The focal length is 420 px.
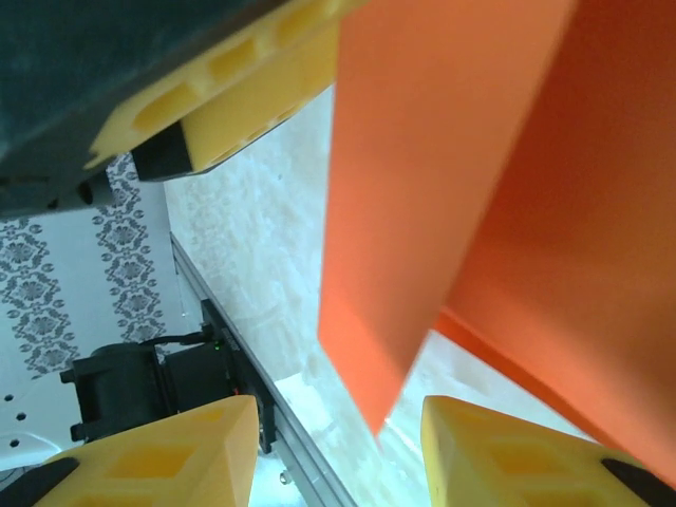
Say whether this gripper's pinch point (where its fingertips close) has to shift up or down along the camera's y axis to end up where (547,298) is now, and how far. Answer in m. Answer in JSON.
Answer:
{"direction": "up", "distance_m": 0.025}

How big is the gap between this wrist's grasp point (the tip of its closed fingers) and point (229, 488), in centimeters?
2.9

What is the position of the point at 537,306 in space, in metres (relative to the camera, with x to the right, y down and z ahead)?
(0.053, 0.013, 0.110)

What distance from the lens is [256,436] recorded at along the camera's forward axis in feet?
0.302

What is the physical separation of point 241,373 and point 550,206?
1.090 ft

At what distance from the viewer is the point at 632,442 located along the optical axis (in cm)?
9.5

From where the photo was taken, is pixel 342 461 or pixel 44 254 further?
pixel 44 254

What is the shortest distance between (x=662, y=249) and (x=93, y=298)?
0.706 m

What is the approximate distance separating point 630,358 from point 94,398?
1.184 feet

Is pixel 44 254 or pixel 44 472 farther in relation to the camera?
pixel 44 254

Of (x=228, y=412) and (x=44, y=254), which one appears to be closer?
(x=228, y=412)

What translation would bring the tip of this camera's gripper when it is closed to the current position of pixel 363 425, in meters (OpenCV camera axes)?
(0.012, 0.050, 0.119)

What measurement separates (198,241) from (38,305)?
12.30 inches

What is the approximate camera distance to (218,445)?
68 millimetres

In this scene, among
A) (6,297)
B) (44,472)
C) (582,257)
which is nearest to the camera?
(44,472)

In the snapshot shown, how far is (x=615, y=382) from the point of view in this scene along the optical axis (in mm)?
96

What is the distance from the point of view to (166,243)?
64.7 cm

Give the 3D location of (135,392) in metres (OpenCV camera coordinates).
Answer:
(-0.167, 0.111, 0.340)

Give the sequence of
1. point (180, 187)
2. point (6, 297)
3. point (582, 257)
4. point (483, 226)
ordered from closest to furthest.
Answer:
point (582, 257), point (483, 226), point (180, 187), point (6, 297)

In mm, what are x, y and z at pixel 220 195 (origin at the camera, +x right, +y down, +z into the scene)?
(-101, -53, 355)

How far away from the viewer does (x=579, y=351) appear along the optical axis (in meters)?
0.102

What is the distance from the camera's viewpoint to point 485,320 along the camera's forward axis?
0.127m

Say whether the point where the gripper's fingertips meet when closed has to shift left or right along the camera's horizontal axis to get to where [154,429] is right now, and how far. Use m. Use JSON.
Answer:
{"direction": "left", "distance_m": 0.033}

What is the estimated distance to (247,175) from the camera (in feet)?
0.930

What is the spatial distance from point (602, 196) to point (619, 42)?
0.031m

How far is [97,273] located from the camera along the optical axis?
0.621 m

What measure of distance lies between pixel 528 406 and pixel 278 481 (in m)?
0.326
